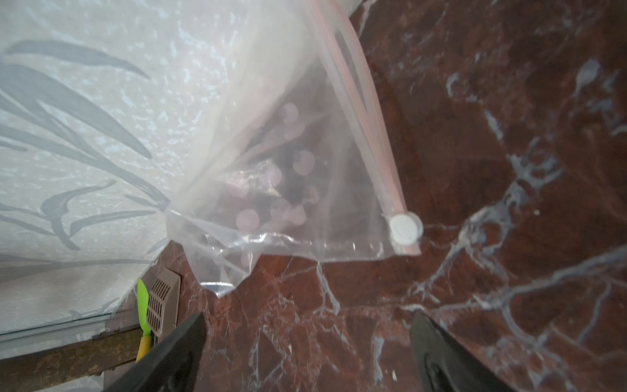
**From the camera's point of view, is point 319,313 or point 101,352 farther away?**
point 101,352

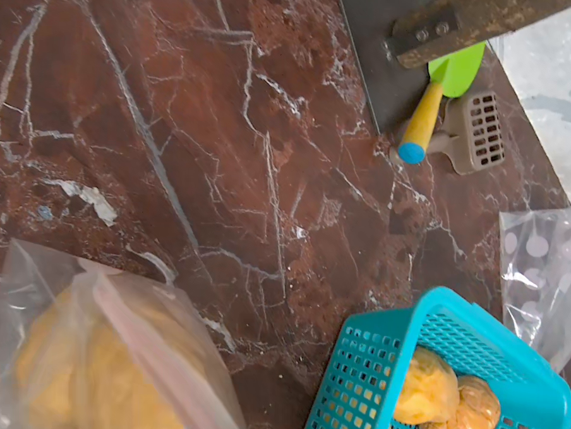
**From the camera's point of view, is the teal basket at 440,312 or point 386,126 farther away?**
point 386,126

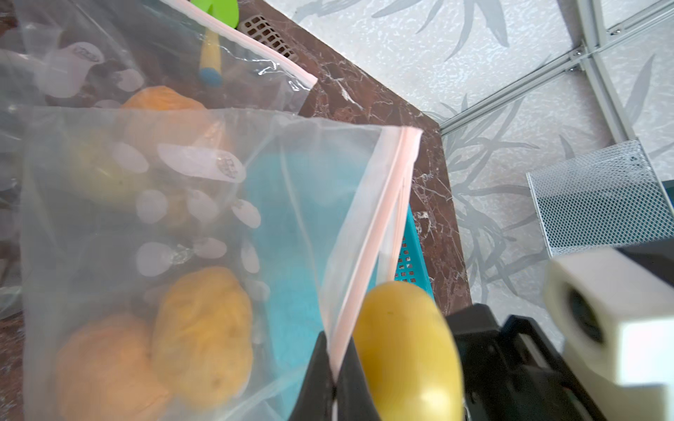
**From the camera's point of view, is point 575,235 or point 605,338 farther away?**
point 575,235

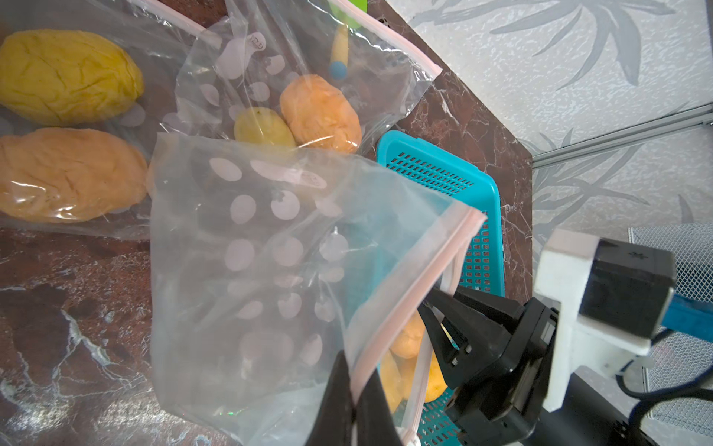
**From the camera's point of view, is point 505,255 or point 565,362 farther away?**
point 505,255

